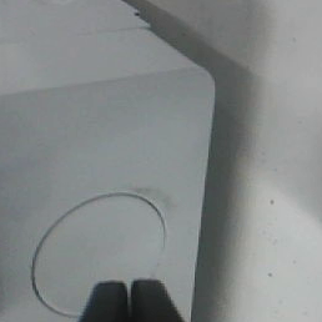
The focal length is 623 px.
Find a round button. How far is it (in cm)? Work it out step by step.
Location: (99, 250)
Edge pixels: (31, 279), (165, 221)
Size in pixels = sqrt((165 - 31)**2 + (279 - 221)**2) = 146 px
Physical size ~ 3.5 cm
Depth = focal length * physical size / size in pixels = 623 * 3.5 / 146 = 14.9 cm
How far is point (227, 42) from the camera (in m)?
0.168
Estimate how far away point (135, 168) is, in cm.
14.1
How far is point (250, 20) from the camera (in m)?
0.158
